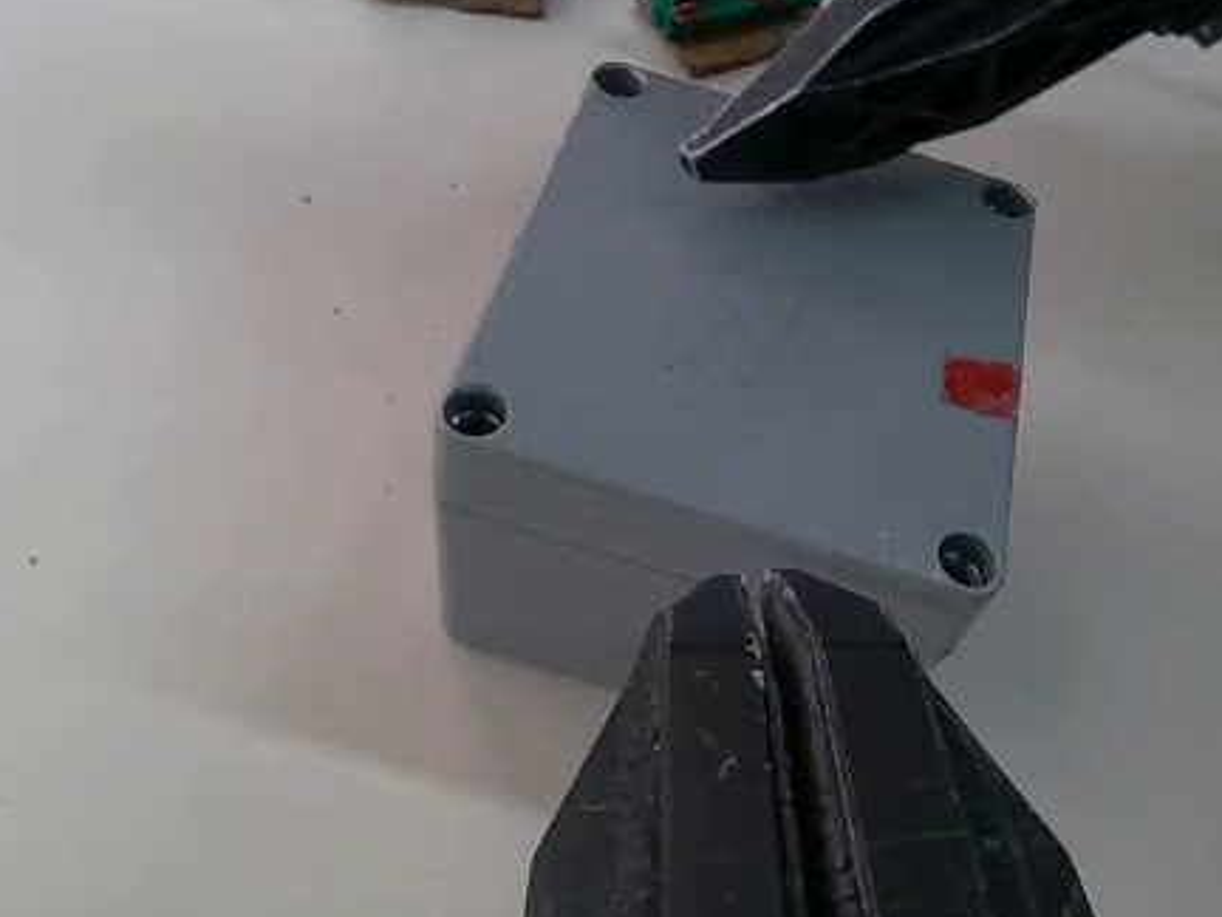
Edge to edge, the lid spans 7 centimetres.
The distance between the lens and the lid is 14 centimetres.
